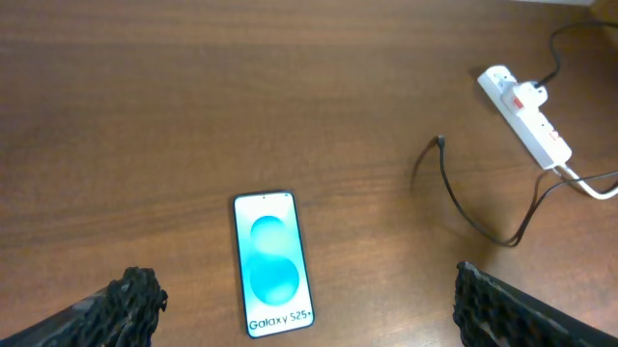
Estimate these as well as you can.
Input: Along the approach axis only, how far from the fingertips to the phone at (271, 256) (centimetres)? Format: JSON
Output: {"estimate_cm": 21.1}
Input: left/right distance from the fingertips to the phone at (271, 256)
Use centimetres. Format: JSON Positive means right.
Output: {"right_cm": -4.3}
